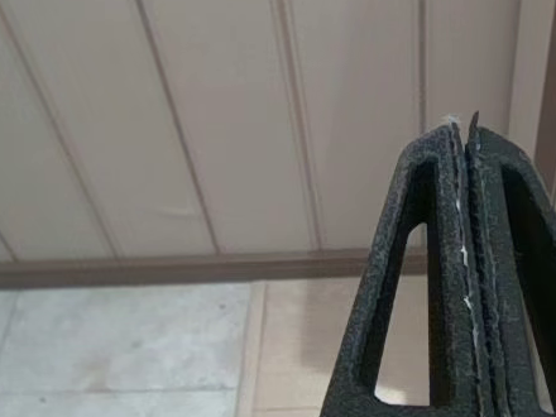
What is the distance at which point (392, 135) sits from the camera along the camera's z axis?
81.5 centimetres

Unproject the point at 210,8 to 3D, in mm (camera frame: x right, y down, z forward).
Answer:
(-55, -169, 699)

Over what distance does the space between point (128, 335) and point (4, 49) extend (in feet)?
1.20

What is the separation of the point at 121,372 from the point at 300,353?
0.20 m

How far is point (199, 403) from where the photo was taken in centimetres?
90.7

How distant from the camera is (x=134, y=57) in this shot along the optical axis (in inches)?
29.43

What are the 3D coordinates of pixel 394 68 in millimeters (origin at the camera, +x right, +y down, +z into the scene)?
(107, -128, 741)

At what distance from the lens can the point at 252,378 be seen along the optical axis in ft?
3.01

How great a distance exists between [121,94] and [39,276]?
1.073 ft

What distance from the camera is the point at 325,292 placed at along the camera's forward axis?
978mm

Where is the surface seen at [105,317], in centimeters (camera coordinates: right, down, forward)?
(-19.5, 12.4, 98.9)

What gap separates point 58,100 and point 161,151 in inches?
4.28

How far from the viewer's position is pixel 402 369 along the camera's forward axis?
3.197 feet

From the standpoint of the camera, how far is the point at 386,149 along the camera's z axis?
83.0cm

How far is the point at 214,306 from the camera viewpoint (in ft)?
3.21

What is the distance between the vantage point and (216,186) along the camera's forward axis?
0.89 metres
